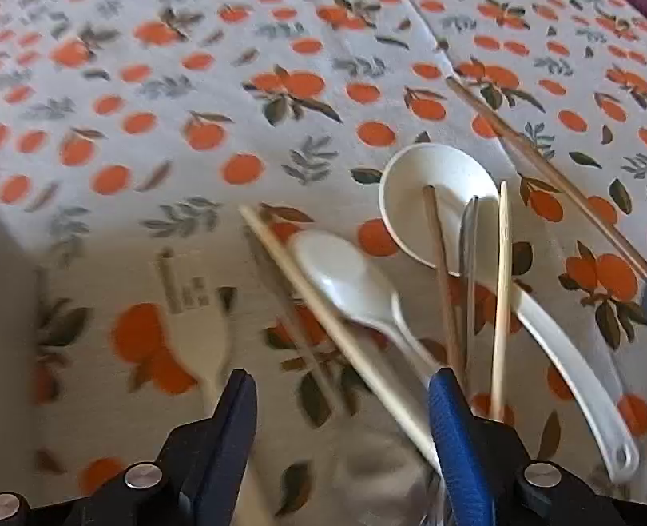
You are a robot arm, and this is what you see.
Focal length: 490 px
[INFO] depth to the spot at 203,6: 0.35 m
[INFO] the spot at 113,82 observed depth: 0.29 m
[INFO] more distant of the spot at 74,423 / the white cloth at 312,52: the white cloth at 312,52
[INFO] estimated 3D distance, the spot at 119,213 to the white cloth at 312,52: 0.17 m
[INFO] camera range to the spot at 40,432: 0.17 m
